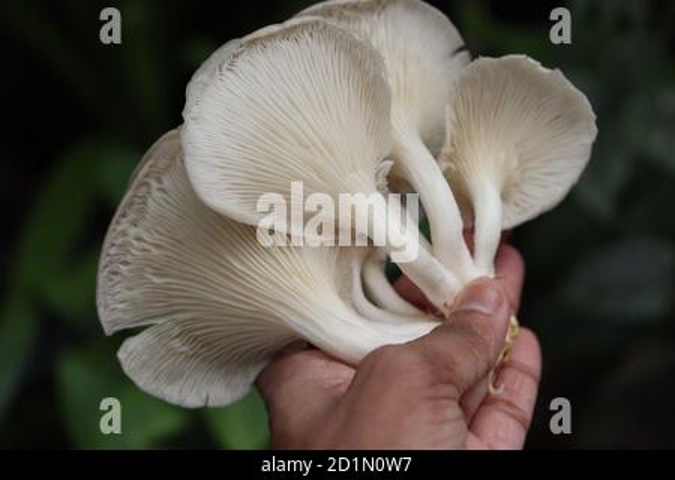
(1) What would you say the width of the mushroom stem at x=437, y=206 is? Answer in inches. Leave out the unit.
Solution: 0.5
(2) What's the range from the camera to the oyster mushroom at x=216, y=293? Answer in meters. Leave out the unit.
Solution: 0.470
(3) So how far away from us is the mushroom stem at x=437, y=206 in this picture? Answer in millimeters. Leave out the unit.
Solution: 485
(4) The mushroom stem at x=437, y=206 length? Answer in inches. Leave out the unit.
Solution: 2.6
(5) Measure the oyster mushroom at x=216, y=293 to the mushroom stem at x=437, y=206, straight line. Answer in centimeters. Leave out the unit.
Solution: 9.5
